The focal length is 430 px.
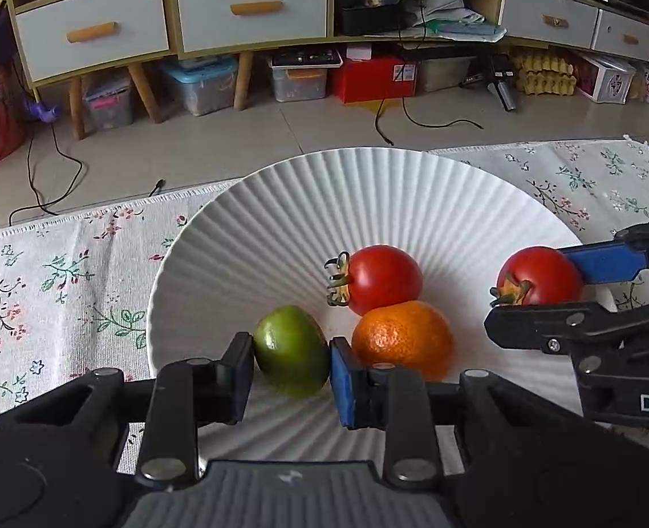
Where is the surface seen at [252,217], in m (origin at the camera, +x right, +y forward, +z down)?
(-0.037, 0.215, -0.024)

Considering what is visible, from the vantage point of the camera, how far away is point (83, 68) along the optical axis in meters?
0.810

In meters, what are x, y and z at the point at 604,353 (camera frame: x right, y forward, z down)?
(0.079, 0.099, 0.025)

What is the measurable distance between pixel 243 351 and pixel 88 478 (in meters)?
0.080

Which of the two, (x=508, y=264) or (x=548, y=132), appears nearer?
(x=508, y=264)

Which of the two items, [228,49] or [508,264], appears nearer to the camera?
[508,264]

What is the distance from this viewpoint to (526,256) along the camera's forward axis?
0.535ft

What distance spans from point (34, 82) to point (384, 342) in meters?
1.057

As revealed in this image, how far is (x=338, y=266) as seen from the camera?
0.219m

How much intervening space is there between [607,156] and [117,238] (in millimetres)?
445

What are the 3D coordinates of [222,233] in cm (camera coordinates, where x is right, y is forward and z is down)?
(-5.0, 20.3, -1.5)

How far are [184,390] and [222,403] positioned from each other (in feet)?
0.058

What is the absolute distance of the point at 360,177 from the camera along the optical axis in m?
0.240

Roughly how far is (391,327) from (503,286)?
5.2 centimetres

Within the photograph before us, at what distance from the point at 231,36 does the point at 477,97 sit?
30.17 inches

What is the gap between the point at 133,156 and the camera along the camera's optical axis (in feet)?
2.994

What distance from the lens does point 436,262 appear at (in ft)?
0.736

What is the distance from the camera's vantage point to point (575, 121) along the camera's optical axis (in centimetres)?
117.9

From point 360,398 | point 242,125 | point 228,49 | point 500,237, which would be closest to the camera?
point 360,398

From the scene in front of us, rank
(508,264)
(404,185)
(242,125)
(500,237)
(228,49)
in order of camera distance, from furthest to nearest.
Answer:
(242,125)
(228,49)
(404,185)
(500,237)
(508,264)

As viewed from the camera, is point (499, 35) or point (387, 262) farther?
point (499, 35)

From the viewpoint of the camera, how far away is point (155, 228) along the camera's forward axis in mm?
255

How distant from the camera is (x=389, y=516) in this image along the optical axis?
0.170 ft
